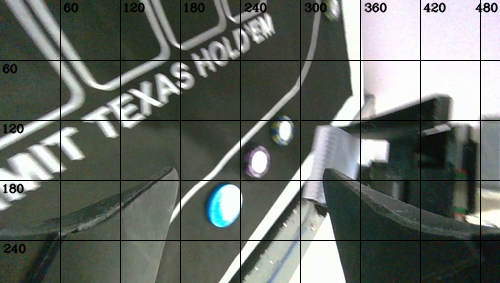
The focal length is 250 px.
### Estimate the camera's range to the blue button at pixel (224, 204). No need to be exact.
about 0.29 metres

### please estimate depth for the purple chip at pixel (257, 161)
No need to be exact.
about 0.33 metres

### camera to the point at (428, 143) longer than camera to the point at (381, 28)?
no

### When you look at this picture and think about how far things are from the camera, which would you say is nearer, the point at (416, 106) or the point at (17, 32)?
the point at (17, 32)

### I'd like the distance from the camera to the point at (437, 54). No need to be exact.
about 0.59 metres

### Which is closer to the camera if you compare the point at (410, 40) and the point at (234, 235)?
the point at (234, 235)

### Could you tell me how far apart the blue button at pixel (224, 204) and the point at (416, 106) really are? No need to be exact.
about 0.21 metres

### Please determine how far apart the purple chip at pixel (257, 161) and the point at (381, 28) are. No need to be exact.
about 0.53 metres

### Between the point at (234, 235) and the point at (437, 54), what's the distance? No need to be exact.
about 0.62 metres

